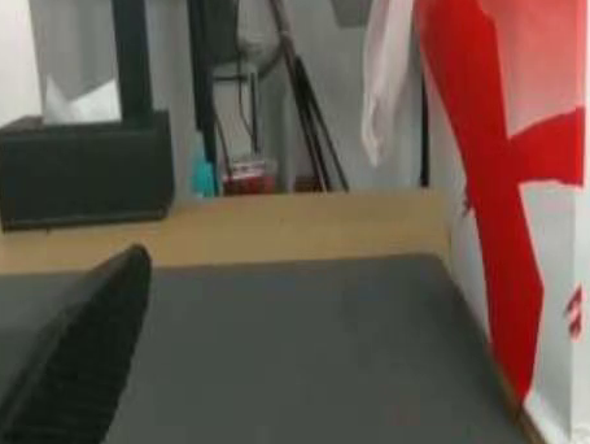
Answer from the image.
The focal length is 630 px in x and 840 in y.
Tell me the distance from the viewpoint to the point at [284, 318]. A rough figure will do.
0.56 m

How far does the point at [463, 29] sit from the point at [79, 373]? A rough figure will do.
0.32 m

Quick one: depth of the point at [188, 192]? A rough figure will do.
1.31 m

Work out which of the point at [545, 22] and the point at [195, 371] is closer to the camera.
the point at [545, 22]

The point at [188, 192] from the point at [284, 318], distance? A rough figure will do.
0.78 m

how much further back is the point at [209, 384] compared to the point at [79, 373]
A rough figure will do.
0.37 m

